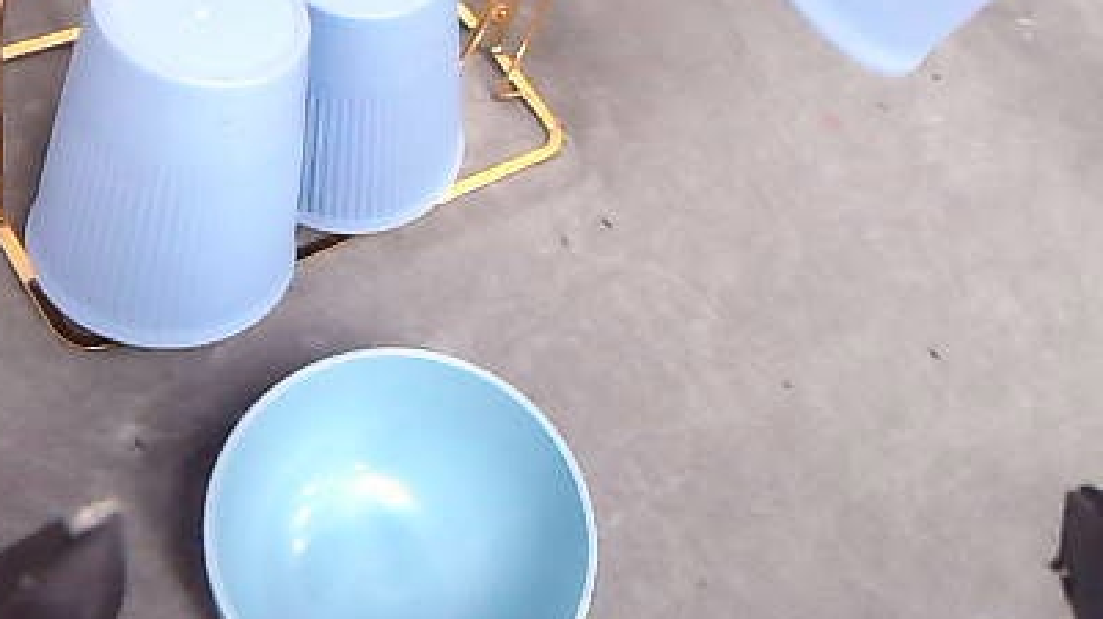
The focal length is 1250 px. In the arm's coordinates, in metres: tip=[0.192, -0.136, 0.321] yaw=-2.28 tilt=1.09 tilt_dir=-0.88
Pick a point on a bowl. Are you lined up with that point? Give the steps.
Bowl: pixel (402, 535)
Where the gripper would land if it went straight down: below the picture
Offset right in the picture ≈ 0.023 m
Offset up in the picture ≈ 0.137 m
Picture right, in the arm's axes = (cos(yaw), sin(yaw)) = (cos(-2.28), sin(-2.28)) = (-0.651, -0.759)
Picture up, in the arm's axes = (-sin(yaw), cos(yaw)) = (0.759, -0.651)
Move = offset right × picture right + offset up × picture up = 0.023 × (-0.651, -0.759) + 0.137 × (0.759, -0.651) = (0.089, -0.107) m
New position = tip + move = (0.192, -0.136) + (0.089, -0.107) = (0.281, -0.243) m
Length of the move = √(0.089² + (-0.107)²) = 0.139 m
Lined up (within 0.02 m)? 0.139 ≥ 0.02, so no
